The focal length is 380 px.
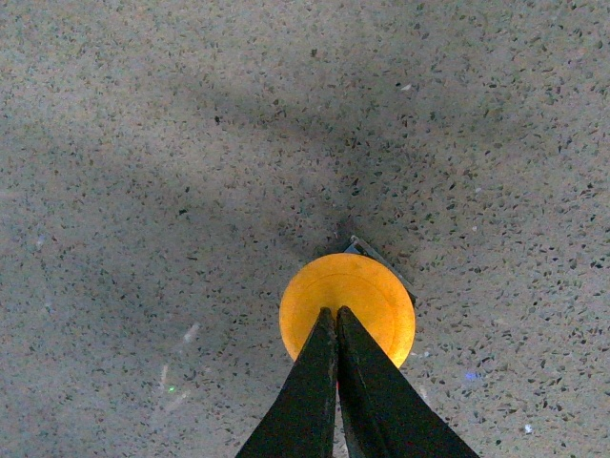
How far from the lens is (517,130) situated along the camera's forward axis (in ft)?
0.471

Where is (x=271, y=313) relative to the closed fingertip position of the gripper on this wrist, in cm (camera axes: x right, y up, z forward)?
(-2.3, -1.3, 6.7)

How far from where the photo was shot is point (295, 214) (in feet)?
0.536

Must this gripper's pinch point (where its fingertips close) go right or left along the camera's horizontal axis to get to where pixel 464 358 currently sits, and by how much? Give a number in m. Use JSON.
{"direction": "right", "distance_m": 0.055}

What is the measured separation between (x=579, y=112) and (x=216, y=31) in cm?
15.2

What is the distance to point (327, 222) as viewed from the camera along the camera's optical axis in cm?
16.0

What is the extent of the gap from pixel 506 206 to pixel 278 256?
0.094 metres

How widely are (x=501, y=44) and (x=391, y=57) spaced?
0.136 ft

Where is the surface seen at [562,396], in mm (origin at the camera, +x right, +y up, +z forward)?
(98, -62, 144)

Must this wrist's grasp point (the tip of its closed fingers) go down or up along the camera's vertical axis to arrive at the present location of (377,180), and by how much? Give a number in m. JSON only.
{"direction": "up", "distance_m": 0.044}

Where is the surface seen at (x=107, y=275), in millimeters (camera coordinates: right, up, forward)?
(-97, -20, 185)

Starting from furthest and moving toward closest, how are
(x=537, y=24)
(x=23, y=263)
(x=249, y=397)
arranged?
(x=23, y=263)
(x=249, y=397)
(x=537, y=24)

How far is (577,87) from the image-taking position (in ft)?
0.456

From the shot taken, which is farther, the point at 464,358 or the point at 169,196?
the point at 169,196

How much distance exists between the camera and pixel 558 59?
140 millimetres

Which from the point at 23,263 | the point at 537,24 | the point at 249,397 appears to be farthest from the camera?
the point at 23,263

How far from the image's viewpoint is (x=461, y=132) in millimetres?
148

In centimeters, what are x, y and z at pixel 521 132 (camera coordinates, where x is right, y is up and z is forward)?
(8.2, 3.9, 14.3)

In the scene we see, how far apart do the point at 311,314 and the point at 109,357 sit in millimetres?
136

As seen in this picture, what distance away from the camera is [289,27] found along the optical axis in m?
0.162

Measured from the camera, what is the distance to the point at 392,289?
0.337 ft

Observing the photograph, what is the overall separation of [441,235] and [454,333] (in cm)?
3.9

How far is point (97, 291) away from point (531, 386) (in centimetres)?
19.7

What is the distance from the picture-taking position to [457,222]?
14.9cm

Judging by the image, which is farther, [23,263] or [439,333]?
[23,263]

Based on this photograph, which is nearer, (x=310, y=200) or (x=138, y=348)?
(x=310, y=200)

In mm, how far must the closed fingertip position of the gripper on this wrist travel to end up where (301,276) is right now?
15
